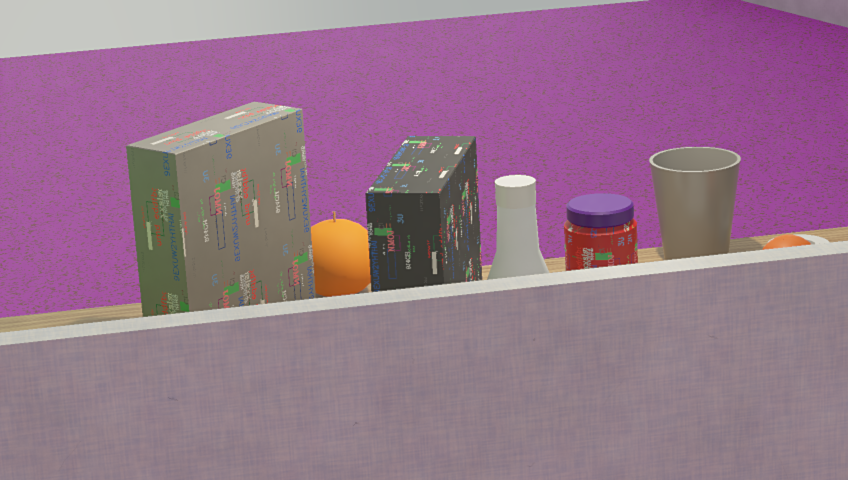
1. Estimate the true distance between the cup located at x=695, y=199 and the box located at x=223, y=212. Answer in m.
0.47 m
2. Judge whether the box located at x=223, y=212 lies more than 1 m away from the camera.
Yes
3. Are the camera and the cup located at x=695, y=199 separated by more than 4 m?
No
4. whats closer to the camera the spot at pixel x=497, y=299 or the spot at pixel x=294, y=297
The spot at pixel x=497, y=299
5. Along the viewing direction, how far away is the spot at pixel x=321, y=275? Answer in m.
2.04 m
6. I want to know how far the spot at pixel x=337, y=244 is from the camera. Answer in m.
2.04 m
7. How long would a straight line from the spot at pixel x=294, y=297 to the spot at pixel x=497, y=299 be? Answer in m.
0.78 m
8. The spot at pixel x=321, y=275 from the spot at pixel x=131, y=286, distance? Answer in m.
2.20 m
